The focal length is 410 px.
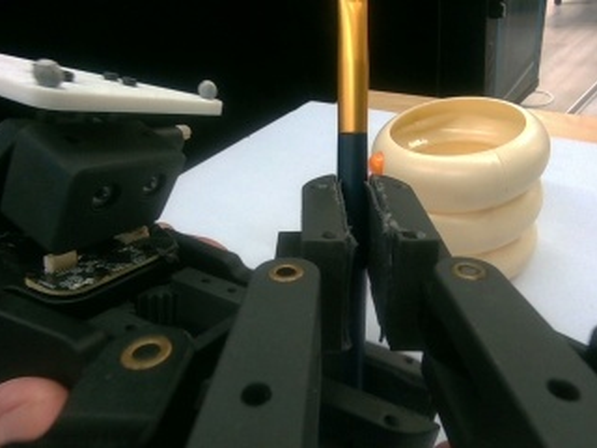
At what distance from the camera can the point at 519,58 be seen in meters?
1.656

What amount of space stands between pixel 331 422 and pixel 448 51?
1.462m

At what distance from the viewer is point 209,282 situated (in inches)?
5.56

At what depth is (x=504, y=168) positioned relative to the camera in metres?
0.200

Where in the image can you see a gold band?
(351, 64)

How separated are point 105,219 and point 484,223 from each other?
0.614 feet

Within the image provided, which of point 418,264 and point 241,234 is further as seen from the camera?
point 241,234

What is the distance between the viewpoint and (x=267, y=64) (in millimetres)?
802

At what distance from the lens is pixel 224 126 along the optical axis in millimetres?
761

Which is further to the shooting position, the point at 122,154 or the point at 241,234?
the point at 241,234

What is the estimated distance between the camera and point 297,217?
37.4 centimetres

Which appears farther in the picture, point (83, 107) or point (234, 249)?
point (234, 249)

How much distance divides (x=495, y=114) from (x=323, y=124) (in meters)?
0.300

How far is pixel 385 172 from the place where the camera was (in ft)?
0.757

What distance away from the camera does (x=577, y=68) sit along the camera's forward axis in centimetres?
215.7

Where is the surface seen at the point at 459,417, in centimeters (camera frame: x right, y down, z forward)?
(2.5, 3.0, 6.2)

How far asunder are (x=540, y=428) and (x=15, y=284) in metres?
0.123

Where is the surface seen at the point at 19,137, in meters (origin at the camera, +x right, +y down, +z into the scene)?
(-0.070, -0.022, 0.106)
